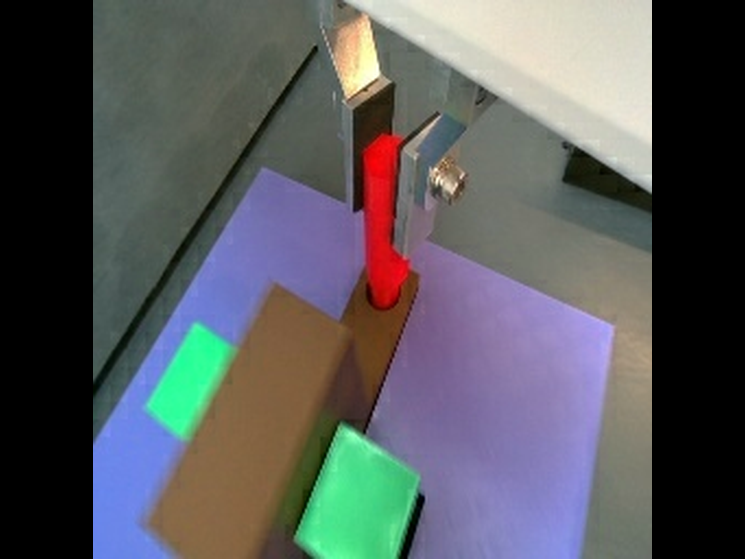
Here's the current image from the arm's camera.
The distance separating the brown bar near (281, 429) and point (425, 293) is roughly 0.116 meters.
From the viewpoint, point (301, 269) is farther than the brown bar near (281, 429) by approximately 0.114 meters.
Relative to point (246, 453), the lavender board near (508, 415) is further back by 0.068 meters.
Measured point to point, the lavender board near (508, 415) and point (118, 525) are 0.194 meters apart.
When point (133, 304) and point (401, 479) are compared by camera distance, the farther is point (133, 304).
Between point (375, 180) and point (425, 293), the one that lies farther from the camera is point (425, 293).
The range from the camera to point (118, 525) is 0.166 meters.
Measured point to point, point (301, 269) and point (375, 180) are 0.093 meters apart.
